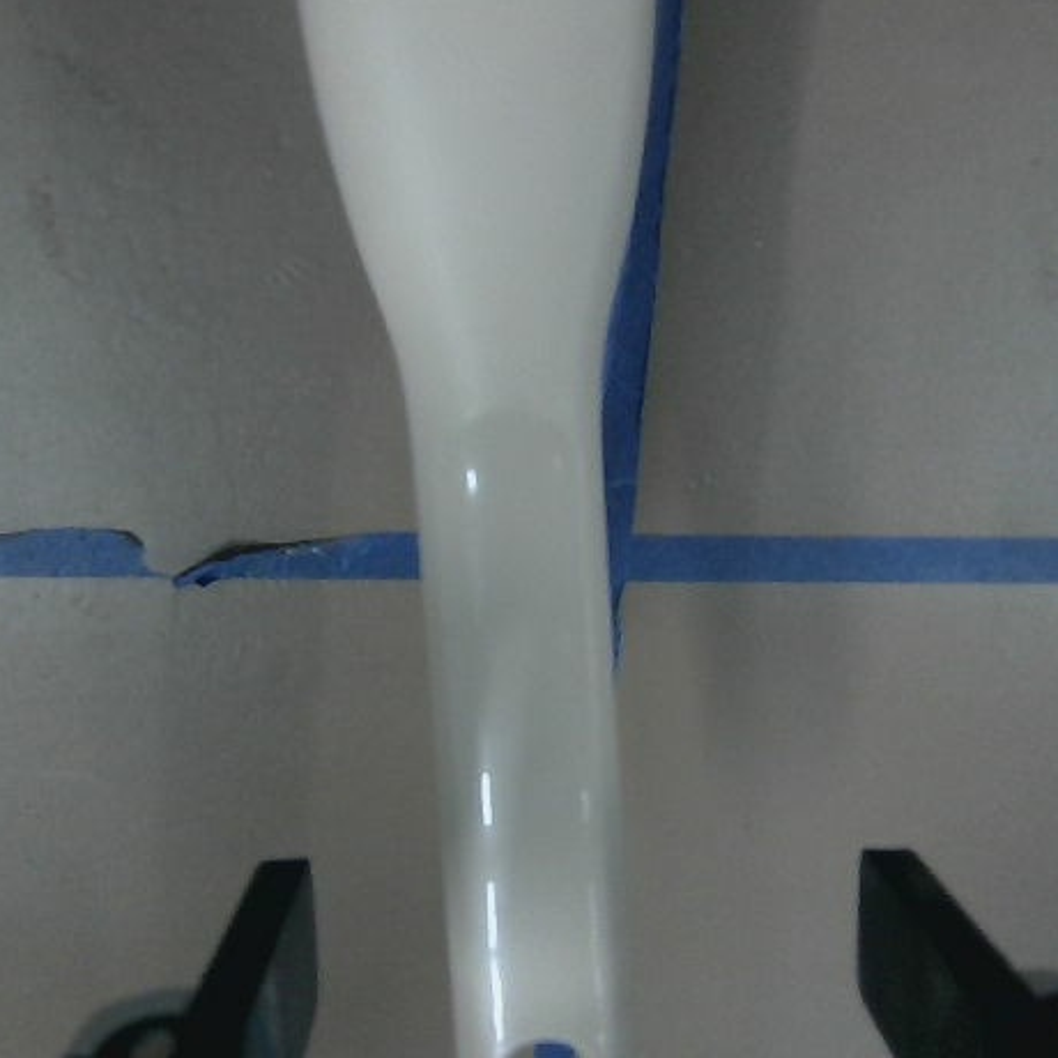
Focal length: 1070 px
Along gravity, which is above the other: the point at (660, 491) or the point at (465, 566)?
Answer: the point at (465, 566)
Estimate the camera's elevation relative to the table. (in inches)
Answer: 6.9 in
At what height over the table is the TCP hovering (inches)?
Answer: 2.2 in
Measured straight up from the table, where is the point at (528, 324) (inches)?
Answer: 2.2 in
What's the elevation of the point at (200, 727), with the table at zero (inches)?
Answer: 0.0 in
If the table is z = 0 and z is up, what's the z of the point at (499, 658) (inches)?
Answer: 2.5 in
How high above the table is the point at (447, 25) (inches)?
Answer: 2.0 in
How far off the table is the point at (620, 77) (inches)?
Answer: 2.0 in
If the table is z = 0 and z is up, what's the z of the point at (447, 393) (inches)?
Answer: 2.2 in
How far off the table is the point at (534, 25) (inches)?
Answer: 2.0 in
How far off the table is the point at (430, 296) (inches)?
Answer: 2.1 in
